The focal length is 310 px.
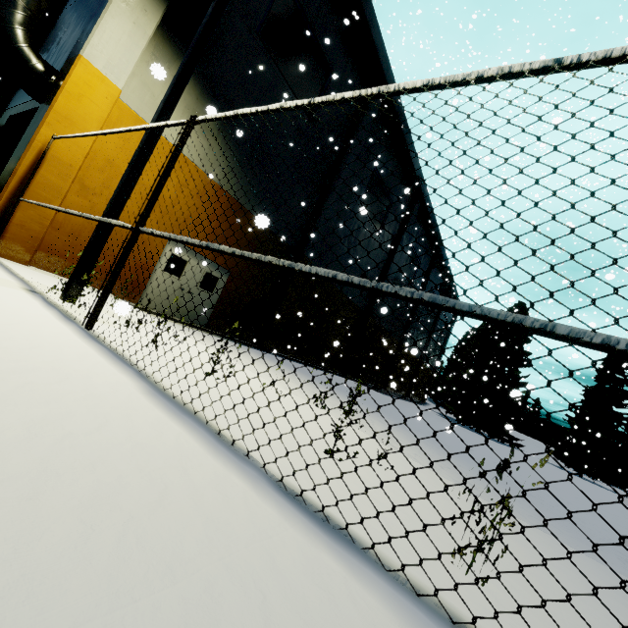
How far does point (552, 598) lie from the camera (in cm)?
197

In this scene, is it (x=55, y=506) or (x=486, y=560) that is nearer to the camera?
(x=55, y=506)

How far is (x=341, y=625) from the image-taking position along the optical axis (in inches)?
43.2

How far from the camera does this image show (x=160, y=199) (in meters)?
9.94

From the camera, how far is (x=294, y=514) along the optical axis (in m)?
1.66

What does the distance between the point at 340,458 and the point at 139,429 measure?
1.73m

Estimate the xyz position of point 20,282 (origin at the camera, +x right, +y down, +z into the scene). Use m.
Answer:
(-4.67, -0.51, 4.99)

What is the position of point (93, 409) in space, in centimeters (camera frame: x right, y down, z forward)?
(-130, 57, 186)

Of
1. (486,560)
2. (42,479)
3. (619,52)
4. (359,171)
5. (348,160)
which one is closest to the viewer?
(42,479)

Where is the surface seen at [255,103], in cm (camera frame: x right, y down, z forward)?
(-217, -782, 1167)

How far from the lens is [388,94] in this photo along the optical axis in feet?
8.08

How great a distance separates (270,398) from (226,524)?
112 inches

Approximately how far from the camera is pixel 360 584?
1348 mm

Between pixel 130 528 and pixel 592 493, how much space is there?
63.7 ft

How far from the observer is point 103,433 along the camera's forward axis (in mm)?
1652

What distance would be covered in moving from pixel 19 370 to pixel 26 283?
14.5ft

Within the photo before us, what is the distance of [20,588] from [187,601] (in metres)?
0.43

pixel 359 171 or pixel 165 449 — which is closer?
pixel 165 449

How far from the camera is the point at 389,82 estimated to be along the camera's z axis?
1639 centimetres

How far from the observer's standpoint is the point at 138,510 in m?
1.21

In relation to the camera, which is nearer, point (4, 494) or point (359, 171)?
point (4, 494)

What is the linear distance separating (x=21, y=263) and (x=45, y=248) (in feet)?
2.71

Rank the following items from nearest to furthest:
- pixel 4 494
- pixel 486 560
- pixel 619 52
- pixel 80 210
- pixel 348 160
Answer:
pixel 4 494, pixel 619 52, pixel 486 560, pixel 80 210, pixel 348 160
